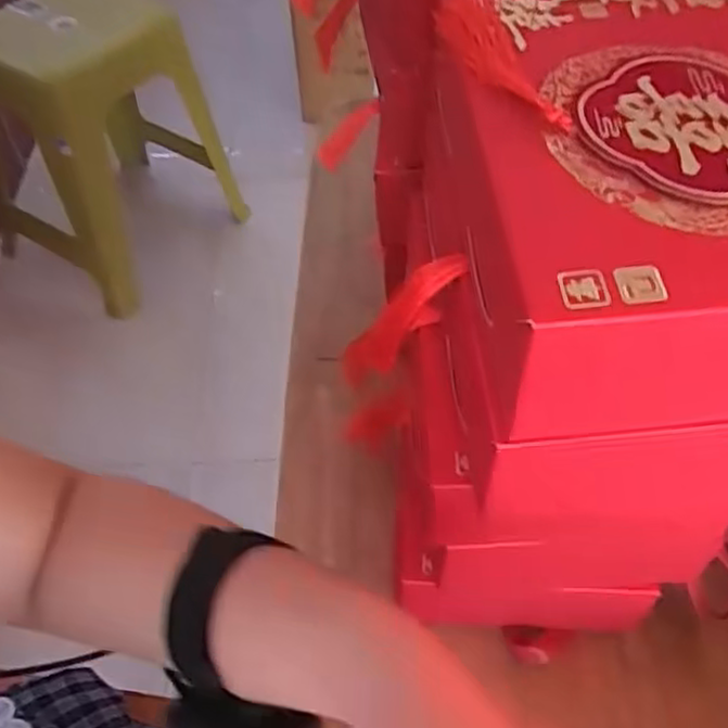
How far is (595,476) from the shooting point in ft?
0.89

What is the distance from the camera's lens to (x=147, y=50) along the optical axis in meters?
1.37

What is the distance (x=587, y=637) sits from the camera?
0.42 metres

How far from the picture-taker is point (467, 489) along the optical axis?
0.30 meters

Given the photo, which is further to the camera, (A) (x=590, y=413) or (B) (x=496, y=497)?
(B) (x=496, y=497)

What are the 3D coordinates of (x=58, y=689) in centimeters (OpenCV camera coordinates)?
(-20.5, 21.9, 53.1)

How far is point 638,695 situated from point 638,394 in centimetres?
25.4

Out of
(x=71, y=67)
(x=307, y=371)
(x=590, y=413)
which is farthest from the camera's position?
(x=71, y=67)

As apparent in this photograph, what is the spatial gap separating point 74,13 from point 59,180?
0.921 ft

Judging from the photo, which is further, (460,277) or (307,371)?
(307,371)

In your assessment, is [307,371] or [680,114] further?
[307,371]

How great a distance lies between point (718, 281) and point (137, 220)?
1.80m

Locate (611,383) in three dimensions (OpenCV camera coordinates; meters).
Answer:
(0.072, 0.006, 0.220)

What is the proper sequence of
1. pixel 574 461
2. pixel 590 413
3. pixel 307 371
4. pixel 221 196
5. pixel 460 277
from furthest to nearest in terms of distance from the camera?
pixel 221 196, pixel 307 371, pixel 460 277, pixel 574 461, pixel 590 413

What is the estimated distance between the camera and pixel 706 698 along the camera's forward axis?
1.332ft

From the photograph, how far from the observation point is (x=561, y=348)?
0.671ft

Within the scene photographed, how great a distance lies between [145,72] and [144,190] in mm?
466

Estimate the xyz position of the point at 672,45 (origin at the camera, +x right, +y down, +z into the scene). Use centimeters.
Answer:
(11.0, -11.4, 27.2)

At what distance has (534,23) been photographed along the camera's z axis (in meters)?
0.28

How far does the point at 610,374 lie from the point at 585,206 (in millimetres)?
49

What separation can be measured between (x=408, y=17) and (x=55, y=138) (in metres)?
1.14

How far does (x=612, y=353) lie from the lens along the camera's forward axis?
0.21 metres

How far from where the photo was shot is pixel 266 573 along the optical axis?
29.3 cm
